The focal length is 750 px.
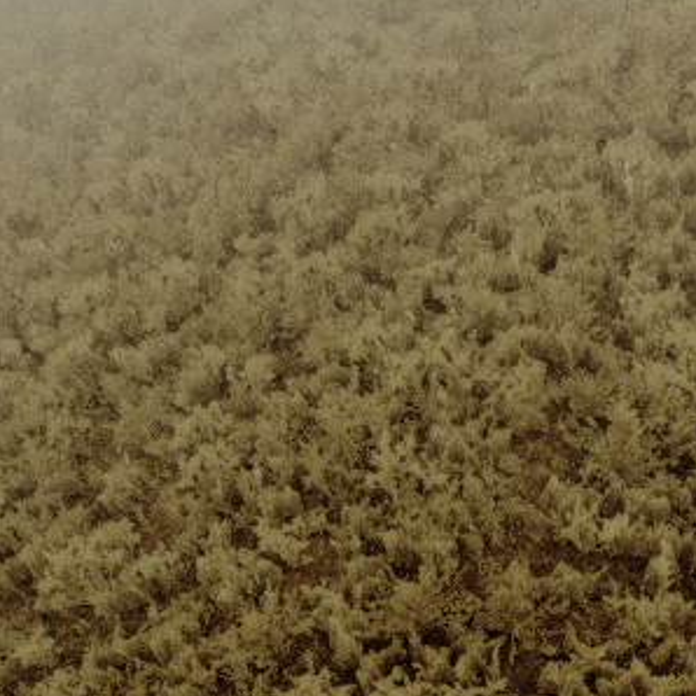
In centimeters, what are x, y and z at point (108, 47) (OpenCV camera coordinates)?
(-460, -565, 1421)

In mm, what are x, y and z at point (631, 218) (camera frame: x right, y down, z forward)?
(2427, -1100, 7319)

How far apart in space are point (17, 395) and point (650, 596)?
5852 millimetres

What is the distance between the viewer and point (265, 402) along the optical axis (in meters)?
6.62

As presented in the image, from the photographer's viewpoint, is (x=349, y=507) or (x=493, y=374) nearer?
(x=349, y=507)

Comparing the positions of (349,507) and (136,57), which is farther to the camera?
(136,57)

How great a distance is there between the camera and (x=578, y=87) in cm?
944

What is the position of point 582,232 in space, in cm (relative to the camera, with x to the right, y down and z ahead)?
(206, -101, 745)

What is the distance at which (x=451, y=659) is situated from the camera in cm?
495

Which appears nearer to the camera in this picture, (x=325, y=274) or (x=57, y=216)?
(x=325, y=274)

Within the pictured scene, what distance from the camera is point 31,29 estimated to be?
640 inches

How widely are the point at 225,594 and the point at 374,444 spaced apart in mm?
1887

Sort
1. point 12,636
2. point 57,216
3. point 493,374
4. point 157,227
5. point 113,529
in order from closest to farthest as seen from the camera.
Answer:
point 12,636 < point 113,529 < point 493,374 < point 157,227 < point 57,216

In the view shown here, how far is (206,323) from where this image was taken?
7.84 metres

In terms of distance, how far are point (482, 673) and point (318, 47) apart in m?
10.0

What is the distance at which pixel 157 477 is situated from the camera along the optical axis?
6489 millimetres

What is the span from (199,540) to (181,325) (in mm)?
2892

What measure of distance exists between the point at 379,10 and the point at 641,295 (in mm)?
8104

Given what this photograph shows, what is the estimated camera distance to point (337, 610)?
199 inches

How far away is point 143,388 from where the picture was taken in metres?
7.21

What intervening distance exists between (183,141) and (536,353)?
19.5 ft

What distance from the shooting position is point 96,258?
916 cm

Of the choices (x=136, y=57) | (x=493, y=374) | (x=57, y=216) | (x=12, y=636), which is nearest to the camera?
(x=12, y=636)
